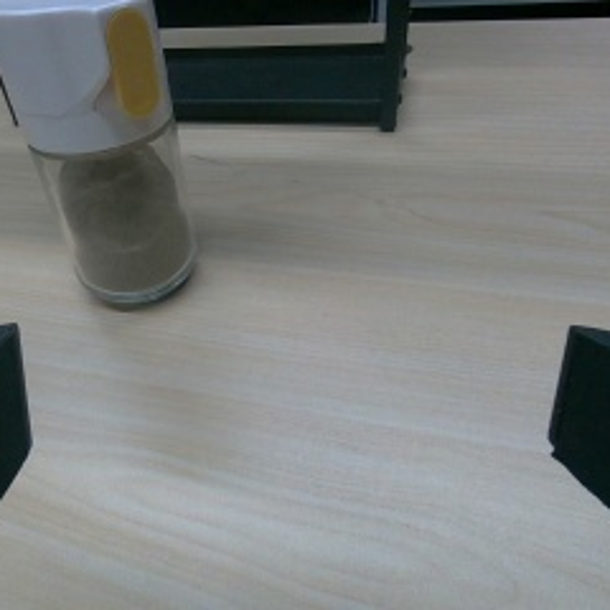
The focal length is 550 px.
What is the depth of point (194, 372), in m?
0.216
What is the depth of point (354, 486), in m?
0.173
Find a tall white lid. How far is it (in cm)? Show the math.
Position in the image: (74, 47)
Opposite edges: (3, 82), (161, 54)
Apparent size = √((161 − 3)² + (82 − 54)²) = 160 px
Physical size ≈ 5.5 cm
Depth = focal length × physical size ÷ apparent size = 550 × 5.5 ÷ 160 = 18.9 cm
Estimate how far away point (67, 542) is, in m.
0.168
